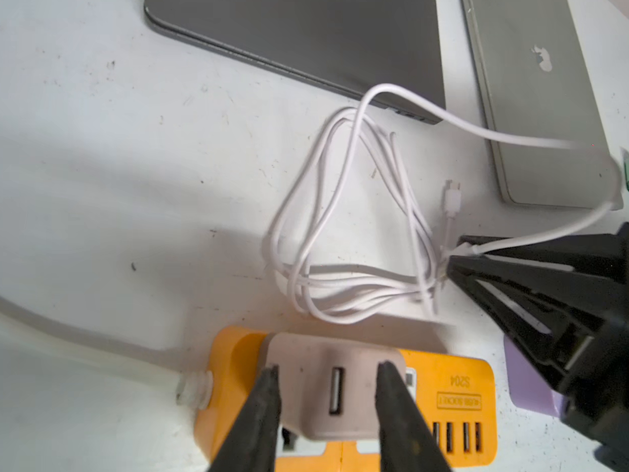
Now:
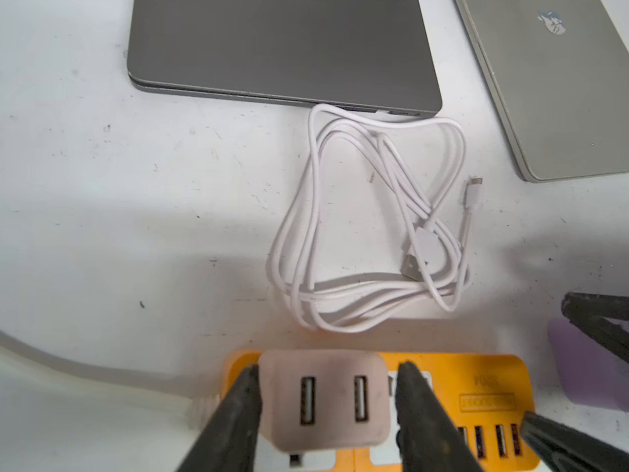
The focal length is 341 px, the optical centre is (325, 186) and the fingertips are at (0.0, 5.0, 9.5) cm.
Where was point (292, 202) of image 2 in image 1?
[296, 183]
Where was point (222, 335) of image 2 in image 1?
[215, 309]
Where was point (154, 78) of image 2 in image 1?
[173, 21]
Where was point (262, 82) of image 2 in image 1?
[283, 53]
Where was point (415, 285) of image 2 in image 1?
[403, 285]
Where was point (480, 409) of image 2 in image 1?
[453, 408]
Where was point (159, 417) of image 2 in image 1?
[144, 389]
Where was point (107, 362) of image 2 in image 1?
[92, 326]
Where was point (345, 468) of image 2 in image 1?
[333, 454]
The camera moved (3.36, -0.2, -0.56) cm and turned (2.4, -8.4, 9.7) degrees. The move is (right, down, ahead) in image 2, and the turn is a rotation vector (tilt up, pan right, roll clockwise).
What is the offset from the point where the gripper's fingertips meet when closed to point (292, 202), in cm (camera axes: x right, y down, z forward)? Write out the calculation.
In image 1: (296, 183)
Lens distortion: small
With the camera's turn undone = (296, 183) rotated by (-2.4, 8.4, -9.7) degrees = (347, 198)
Parallax in x = 347 - 292 = 55 px
Pixels from centre = 347 - 325 = 22 px
Depth = (focal length * move right - pixels from centre * move ahead) / parallax = (341 * 3.36 - 22 * (-0.56)) / 55 = (1145.76 - (-12.32)) / 55 = 1158.08 / 55 = 21.1 cm
Right of the camera = (x - centre x) * depth / focal length = (292 - 325) * 21.1 / 341 = -2.0 cm
Down from the camera = (y - centre y) * depth / focal length = (202 - 186) * 21.1 / 341 = 1.0 cm
Offset = (right, down, depth) - fingertips = (-2.0, 1.0, 21.1) - (0.0, 5.0, 9.5) = (-2.0, -4.0, 11.6) cm
Between the fingers? no
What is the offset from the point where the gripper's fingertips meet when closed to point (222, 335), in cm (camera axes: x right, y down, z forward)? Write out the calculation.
In image 1: (215, 309)
Lens distortion: small
With the camera's turn undone = (215, 309) rotated by (-2.4, 8.4, -9.7) degrees = (289, 334)
Parallax in x = 289 - 222 = 67 px
Pixels from centre = 289 - 325 = -36 px
Depth = (focal length * move right - pixels from centre * move ahead) / parallax = (341 * 3.36 - (-36) * (-0.56)) / 67 = (1145.76 - 20.16) / 67 = 1125.6 / 67 = 16.8 cm
Right of the camera ≈ -5.1 cm
Down from the camera ≈ 6.9 cm
Offset = (right, down, depth) - fingertips = (-5.1, 6.9, 16.8) - (0.0, 5.0, 9.5) = (-5.1, 1.9, 7.3) cm
Between the fingers? no
